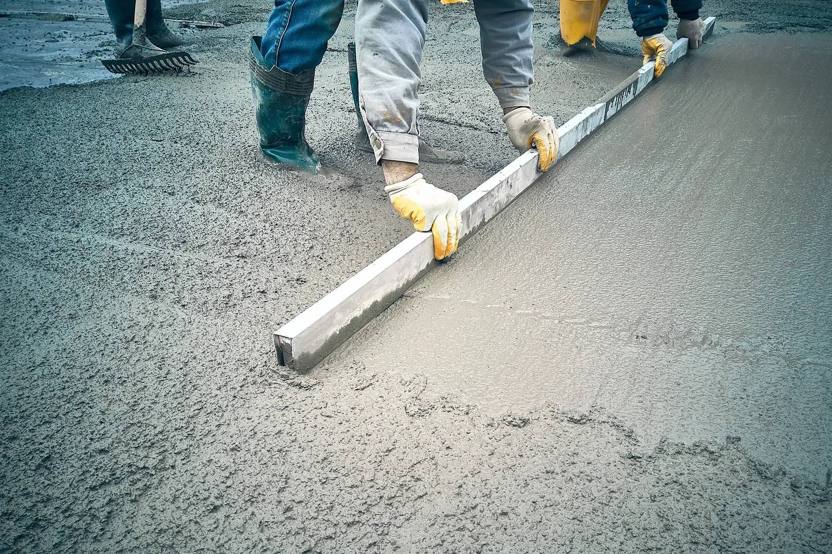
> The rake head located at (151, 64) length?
around 1 foot
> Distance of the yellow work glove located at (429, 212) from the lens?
around 5 feet
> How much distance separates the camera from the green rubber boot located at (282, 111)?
around 6 feet
